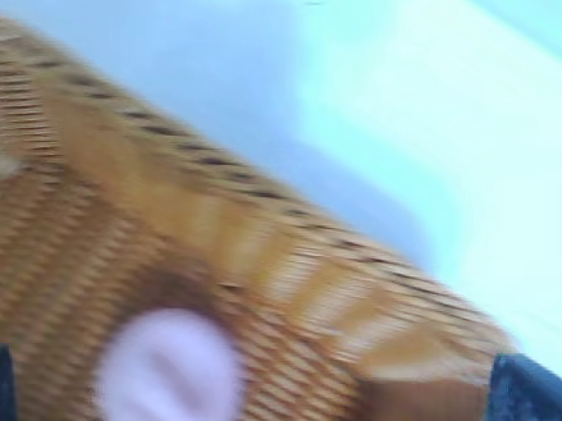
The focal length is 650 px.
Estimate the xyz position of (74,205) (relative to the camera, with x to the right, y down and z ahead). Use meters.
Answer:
(-0.094, -0.002, 0.297)

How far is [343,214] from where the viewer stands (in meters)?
0.304

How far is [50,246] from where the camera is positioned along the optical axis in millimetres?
293

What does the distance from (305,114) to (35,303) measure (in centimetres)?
15.0

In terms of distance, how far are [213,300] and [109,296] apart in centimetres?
4.6

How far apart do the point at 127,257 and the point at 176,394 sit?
64mm

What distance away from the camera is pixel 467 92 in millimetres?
317

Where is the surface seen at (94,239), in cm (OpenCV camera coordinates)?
(-8.5, 1.3, 29.5)

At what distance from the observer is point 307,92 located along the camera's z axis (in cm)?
31.3

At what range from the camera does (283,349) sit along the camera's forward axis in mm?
290

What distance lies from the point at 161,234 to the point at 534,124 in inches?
7.13

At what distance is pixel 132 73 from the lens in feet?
1.018

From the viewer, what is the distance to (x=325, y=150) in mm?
309

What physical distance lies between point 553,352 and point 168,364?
17.0 cm

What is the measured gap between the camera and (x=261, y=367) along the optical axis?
28.8 centimetres

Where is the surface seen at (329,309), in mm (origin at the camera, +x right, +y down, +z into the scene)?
(20, 40, 266)

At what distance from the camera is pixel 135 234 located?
0.296 m

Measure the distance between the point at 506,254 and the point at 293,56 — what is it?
13.4 centimetres
